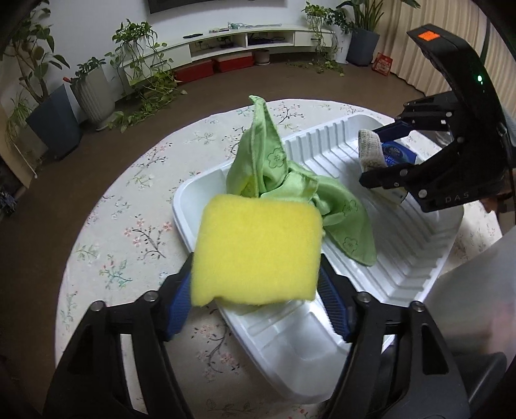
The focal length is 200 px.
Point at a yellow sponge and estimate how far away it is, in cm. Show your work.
Pixel: (257, 253)
Edge pixels: (252, 304), (262, 198)
Size in pixels = sqrt((262 - 252)^2 + (304 - 198)^2) = 106 px
True size: about 5.9 cm
Depth = focal length * true size / size in pixels = 200 * 5.9 / 106 = 11.1 cm
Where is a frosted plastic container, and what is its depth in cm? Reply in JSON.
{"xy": [291, 341], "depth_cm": 11.8}
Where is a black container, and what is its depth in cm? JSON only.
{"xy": [364, 57], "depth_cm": 163.3}
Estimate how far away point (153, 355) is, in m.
0.043
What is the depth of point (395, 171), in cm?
13.3
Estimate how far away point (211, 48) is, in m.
1.331
